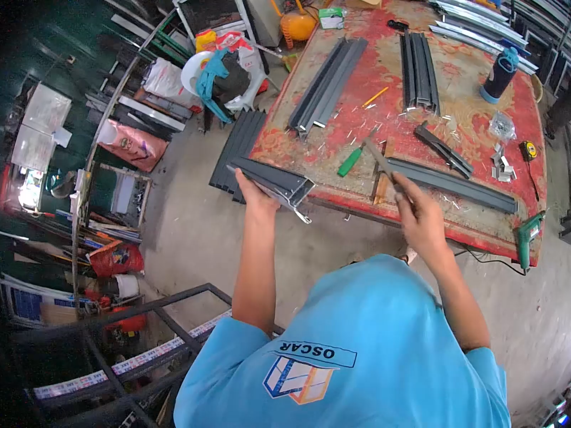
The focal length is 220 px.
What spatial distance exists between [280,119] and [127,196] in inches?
103.52

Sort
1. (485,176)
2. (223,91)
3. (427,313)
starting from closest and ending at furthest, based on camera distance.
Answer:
(427,313), (485,176), (223,91)

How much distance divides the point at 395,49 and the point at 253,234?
3.276 ft

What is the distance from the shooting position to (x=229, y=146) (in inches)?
47.00

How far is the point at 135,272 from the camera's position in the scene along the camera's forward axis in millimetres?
2061

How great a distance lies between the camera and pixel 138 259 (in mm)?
2123

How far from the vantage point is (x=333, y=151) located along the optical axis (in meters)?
0.725

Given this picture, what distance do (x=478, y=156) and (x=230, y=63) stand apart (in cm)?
162.3

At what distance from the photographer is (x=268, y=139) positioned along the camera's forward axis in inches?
32.35

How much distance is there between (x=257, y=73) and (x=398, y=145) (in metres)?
1.261

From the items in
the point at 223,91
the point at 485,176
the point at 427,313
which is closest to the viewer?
the point at 427,313

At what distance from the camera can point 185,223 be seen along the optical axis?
1.873m

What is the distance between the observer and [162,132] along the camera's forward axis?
213.5 centimetres

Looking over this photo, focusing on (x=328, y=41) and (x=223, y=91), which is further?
(x=223, y=91)

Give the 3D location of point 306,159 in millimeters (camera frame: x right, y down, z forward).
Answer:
(74, -194, 755)

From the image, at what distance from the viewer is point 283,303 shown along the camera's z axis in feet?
4.267

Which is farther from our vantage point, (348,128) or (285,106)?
(285,106)

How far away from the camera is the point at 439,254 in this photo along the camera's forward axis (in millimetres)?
267

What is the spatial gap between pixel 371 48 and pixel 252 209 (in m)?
0.924

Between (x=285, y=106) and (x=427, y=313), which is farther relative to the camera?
(x=285, y=106)

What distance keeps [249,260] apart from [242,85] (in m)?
1.421

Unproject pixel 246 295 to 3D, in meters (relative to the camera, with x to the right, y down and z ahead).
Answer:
(-0.073, 0.151, 0.385)

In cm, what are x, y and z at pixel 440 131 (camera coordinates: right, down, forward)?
(54.2, -28.8, 58.7)
